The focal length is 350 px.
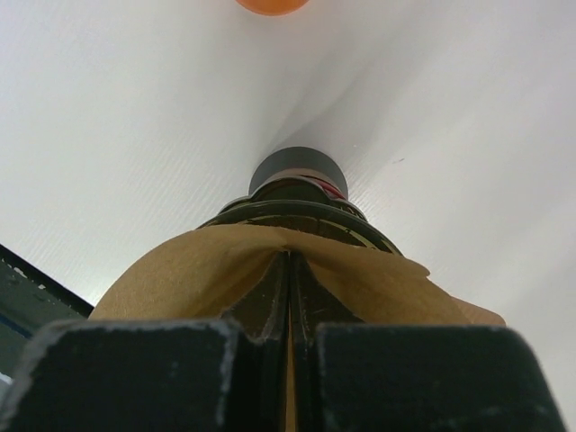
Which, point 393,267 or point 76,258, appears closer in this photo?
point 393,267

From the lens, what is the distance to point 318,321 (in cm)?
7.7

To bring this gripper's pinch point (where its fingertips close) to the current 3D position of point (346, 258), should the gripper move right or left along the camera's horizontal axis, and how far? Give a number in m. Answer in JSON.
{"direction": "right", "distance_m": 0.019}

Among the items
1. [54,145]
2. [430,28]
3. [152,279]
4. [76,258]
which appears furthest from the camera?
[76,258]

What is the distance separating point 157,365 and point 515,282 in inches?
15.80

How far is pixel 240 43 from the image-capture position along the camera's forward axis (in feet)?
0.967

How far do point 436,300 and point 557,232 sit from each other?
31.6 centimetres

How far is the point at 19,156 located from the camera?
0.323 meters

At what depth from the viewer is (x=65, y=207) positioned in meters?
0.336

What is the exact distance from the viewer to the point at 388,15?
0.943ft

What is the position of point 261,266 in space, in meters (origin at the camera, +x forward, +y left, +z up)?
(0.120, 0.010, -0.017)

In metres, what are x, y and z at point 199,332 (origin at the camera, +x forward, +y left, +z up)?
(0.034, 0.009, -0.011)

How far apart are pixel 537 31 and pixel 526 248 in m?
0.194

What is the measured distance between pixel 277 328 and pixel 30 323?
41.5 cm

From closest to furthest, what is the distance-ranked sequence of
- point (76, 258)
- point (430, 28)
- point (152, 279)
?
point (152, 279), point (430, 28), point (76, 258)

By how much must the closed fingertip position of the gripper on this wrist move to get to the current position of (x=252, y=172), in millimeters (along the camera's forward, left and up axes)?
(175, 35, 59)

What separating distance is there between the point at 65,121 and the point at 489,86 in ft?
1.233

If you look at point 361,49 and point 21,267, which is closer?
point 361,49

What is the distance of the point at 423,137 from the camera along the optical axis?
0.313m

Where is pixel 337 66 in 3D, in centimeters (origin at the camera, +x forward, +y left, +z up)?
(29.9, -3.8, 13.0)

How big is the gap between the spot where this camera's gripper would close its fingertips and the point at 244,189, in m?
0.190

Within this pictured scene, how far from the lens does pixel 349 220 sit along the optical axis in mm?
124

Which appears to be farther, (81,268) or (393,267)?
(81,268)

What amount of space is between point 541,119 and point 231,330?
368 millimetres

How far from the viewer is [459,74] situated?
299 mm

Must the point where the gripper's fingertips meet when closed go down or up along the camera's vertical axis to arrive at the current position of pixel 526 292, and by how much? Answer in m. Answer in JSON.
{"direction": "down", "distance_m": 0.059}

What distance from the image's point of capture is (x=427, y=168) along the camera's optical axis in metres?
0.321
